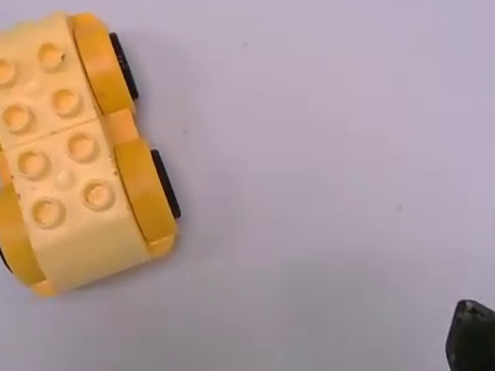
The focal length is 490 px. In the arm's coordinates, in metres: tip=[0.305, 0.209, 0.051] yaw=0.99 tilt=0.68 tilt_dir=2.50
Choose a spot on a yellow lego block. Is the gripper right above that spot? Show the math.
Yellow lego block: at (85, 208)
Where the gripper would land: (204, 300)
Error right in the image: about -0.038 m
Error up in the image: about 0.030 m
Image right, in the arm's axes = (cos(yaw), sin(yaw)) = (cos(0.99), sin(0.99)) = (0.549, 0.836)
Image up, in the arm's axes = (-sin(yaw), cos(yaw)) = (-0.836, 0.549)
Move = error right * image right + error up * image up = -0.038 * (0.549, 0.836) + 0.030 * (-0.836, 0.549) = (-0.046, -0.015) m
Target = tip + move = (0.305, 0.209) + (-0.046, -0.015) = (0.259, 0.194) m
Distance to move = sqrt((-0.046)^2 + (-0.015)^2) = 0.048 m
Lined up (within 0.02 m)? 0.048 >= 0.02, so no
